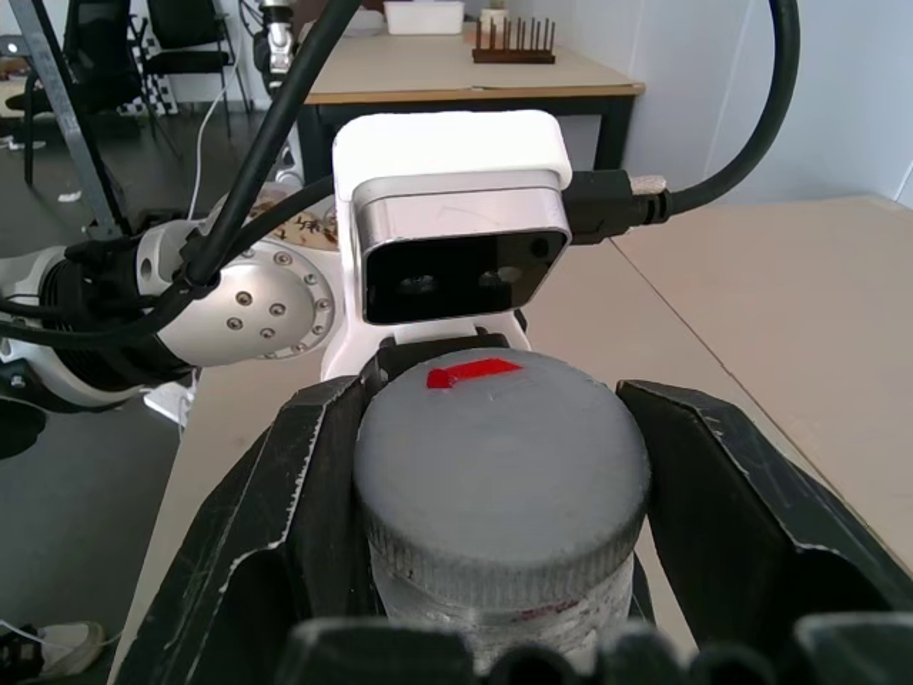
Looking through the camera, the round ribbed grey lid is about 3 inches away.
